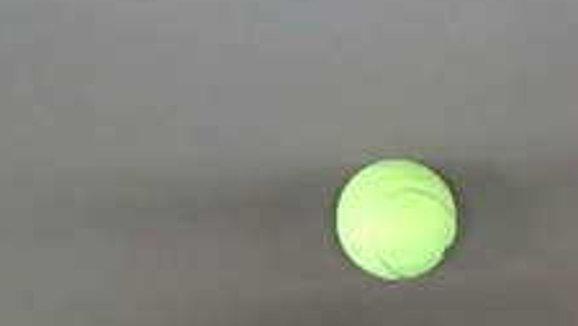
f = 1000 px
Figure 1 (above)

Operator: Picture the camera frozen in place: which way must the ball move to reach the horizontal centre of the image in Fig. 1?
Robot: Left.
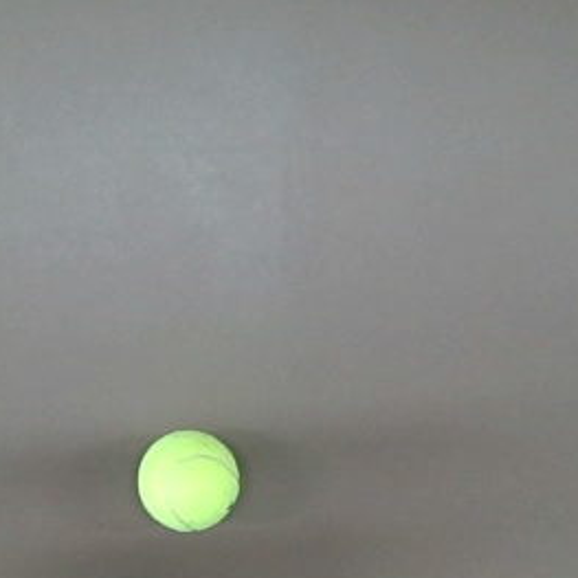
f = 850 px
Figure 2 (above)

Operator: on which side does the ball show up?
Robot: Left.
